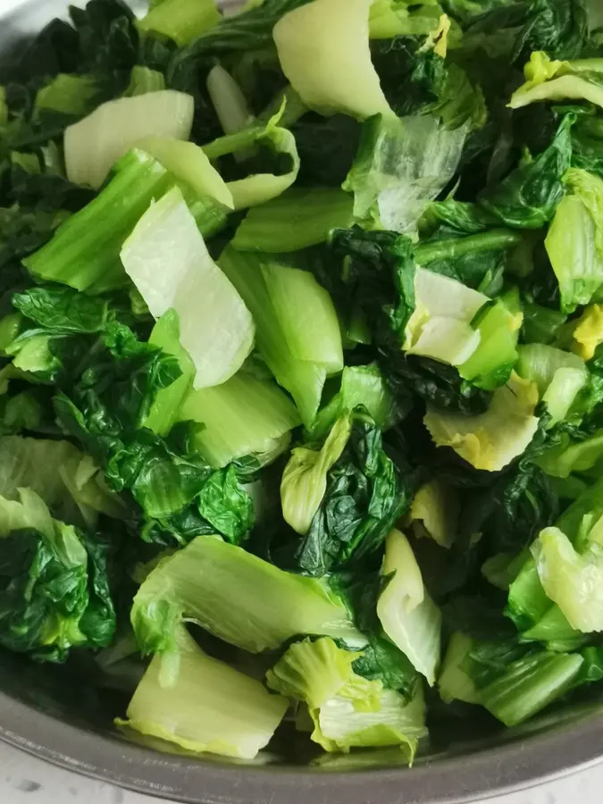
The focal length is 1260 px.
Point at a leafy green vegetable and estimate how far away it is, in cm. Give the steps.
Pixel: (215, 609)
Endpoints: (137, 593), (346, 609)
Span in the image = sqrt((346 - 137)**2 + (609 - 593)**2) = 210 px
Actual span ~ 5.7 cm
Depth = focal length * actual span / span in the image = 1260 * 5.7 / 210 = 34.2 cm
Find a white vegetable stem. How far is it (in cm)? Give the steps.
Pixel: (189, 289)
Endpoints: (148, 209), (232, 373)
Span in the image = sqrt((232 - 148)**2 + (373 - 209)**2) = 184 px
Actual span ~ 5.1 cm
Depth = focal length * actual span / span in the image = 1260 * 5.1 / 184 = 34.9 cm
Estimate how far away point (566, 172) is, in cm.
36.5
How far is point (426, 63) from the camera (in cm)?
36.5
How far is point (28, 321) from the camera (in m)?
0.346
